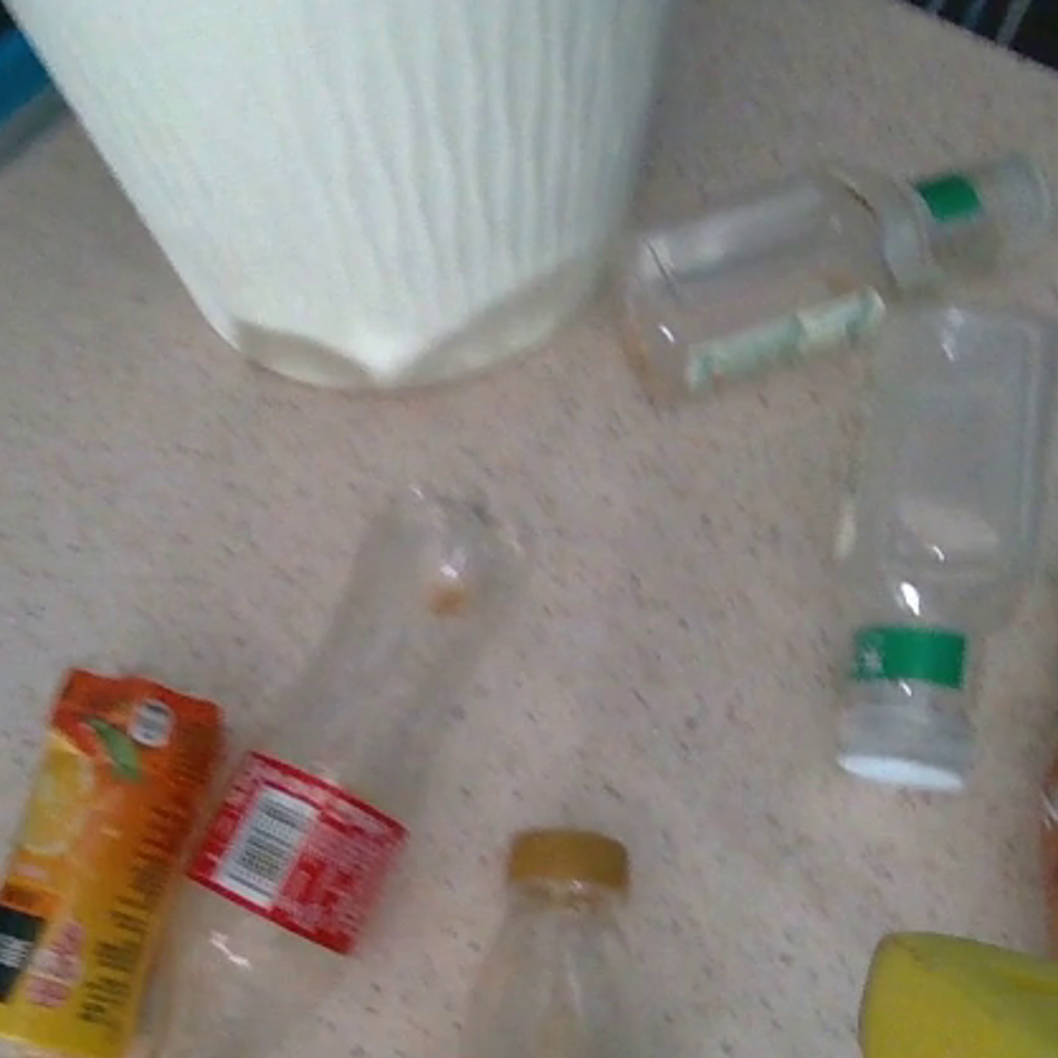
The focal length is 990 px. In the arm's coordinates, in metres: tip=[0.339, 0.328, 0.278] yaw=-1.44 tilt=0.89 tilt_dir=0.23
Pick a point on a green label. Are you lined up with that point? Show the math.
Green label: at (892, 656)
Going straight down, the gripper lands at: (511, 1035)
Error right in the image: about 0.130 m
Error up in the image: about 0.113 m
Image right, in the arm's axes = (cos(yaw), sin(yaw)) = (cos(-1.44), sin(-1.44)) = (0.130, -0.991)
Image up, in the arm's axes = (-sin(yaw), cos(yaw)) = (0.991, 0.130)
Move = error right * image right + error up * image up = 0.130 * (0.130, -0.991) + 0.113 * (0.991, 0.130) = (0.129, -0.114) m
Goal = tip + move = (0.339, 0.328) + (0.129, -0.114) = (0.468, 0.214) m
Length of the move = sqrt(0.129^2 + (-0.114)^2) = 0.172 m
Lined up (within 0.02 m)? 0.172 >= 0.02, so no
